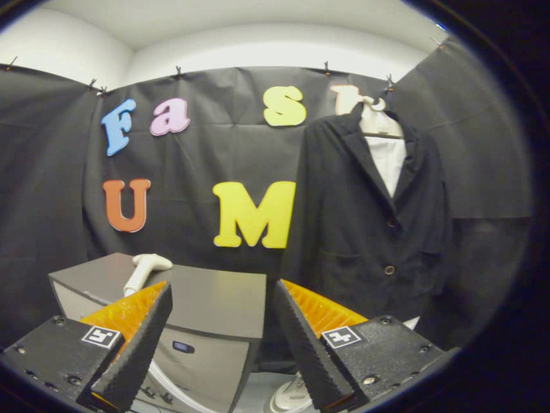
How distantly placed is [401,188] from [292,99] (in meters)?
0.717

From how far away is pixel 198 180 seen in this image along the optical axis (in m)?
0.855

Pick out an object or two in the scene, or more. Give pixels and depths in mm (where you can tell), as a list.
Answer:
- grey cabinet (208,304): 362 mm
- white shirt (389,161): 455 mm
- hanger (379,119)
- jacket (370,226): 448 mm
- pale hose (195,404)

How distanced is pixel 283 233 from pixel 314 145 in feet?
1.526

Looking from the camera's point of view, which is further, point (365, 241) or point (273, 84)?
point (273, 84)

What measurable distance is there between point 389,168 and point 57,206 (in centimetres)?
141.5

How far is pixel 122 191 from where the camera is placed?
85.4 centimetres

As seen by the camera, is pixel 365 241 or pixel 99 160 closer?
pixel 365 241

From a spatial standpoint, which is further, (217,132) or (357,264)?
(217,132)

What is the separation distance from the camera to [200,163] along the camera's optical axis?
33.98 inches

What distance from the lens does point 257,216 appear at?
86.7 cm

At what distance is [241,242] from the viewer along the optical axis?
0.870 m

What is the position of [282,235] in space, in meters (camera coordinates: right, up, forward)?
(0.034, -0.138, 0.864)

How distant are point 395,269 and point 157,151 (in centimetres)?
107.8

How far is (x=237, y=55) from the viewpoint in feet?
3.083

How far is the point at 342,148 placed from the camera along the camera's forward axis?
48.4 cm

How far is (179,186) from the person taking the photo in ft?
2.809

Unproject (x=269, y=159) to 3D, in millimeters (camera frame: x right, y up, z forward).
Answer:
(-18, 229, 869)
